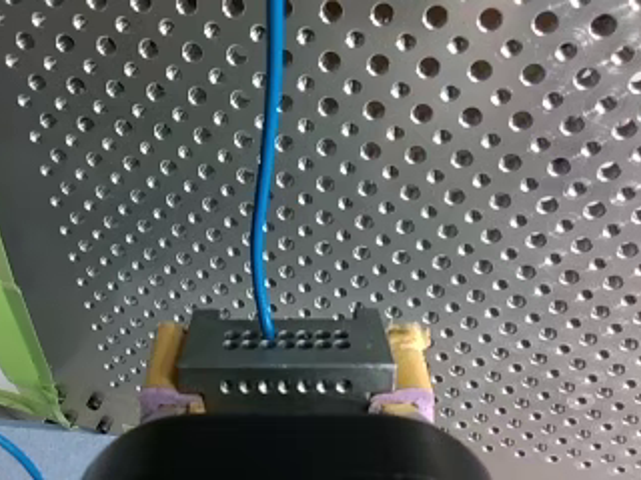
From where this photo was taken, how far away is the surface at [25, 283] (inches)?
14.7 in from the camera.
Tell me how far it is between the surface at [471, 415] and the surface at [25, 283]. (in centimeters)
29.4 cm
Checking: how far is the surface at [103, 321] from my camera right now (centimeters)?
38.4 cm from the camera.
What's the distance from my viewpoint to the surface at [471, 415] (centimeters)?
Maybe 38.0 cm.
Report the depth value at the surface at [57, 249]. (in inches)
Around 13.8 in.
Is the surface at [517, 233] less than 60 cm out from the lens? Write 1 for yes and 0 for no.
1
